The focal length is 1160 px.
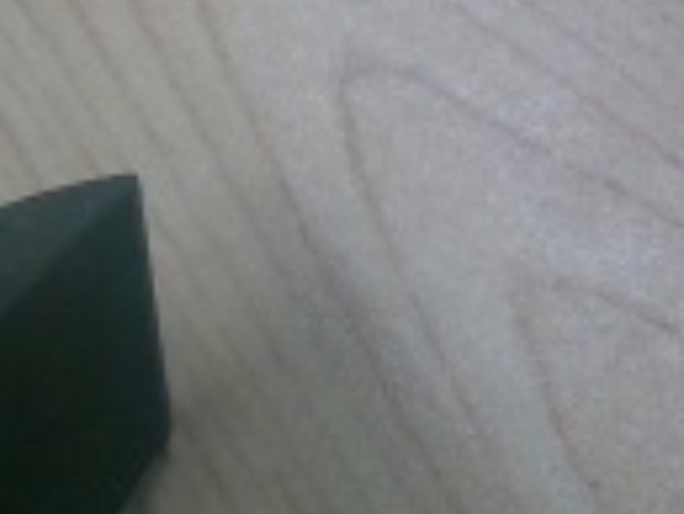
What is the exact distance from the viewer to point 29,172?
13.0cm

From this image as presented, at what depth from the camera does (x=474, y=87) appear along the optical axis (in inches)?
4.74

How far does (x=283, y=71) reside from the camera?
127 millimetres

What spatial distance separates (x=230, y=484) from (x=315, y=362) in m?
0.013

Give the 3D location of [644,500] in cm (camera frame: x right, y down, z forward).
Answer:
(2.6, 2.1, 10.0)

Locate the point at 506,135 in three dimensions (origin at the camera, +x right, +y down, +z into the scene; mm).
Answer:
(17, -12, 117)

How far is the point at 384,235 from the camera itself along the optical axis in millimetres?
117

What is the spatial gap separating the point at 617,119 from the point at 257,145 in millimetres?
37

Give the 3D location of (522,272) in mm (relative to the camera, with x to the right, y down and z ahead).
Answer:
(18, 2, 111)

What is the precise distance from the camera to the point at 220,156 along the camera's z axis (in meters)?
0.125

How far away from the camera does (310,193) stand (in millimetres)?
121

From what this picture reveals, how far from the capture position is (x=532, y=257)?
0.112 meters

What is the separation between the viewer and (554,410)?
0.105 m

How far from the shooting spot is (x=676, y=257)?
108mm

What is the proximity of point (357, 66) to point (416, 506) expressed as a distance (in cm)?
4.7
